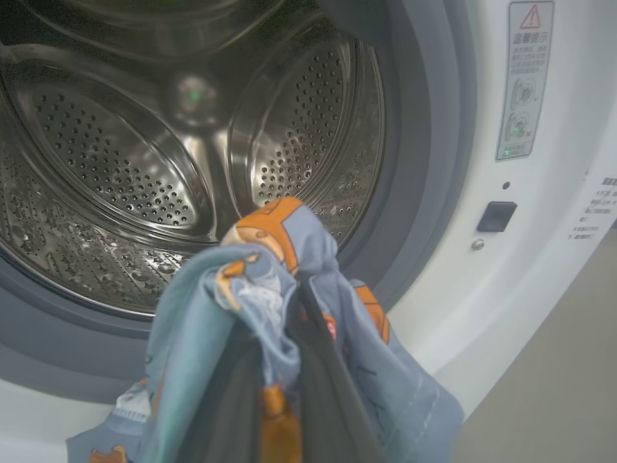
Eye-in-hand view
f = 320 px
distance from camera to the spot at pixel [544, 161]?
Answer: approx. 19.3 centimetres
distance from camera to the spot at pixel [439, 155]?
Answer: approx. 17.2 centimetres
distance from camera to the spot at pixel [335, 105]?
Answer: approx. 48.6 centimetres
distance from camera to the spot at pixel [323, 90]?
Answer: approx. 47.0 centimetres
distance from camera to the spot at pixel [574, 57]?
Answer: approx. 15.7 centimetres
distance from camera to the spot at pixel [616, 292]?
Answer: approx. 96.6 centimetres
